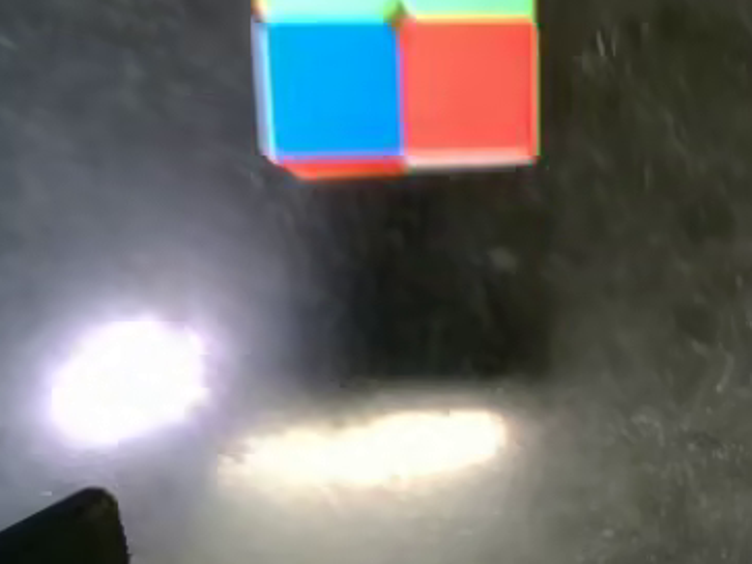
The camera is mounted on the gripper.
### Check whether the end effector's approach axis comes within 4 cm of the cube at pixel [386, 46]. True or false?
false

### Along the gripper's pointing direction, would the cube at pixel [386, 46] lie beyond a 7 cm advance? True or false?
false

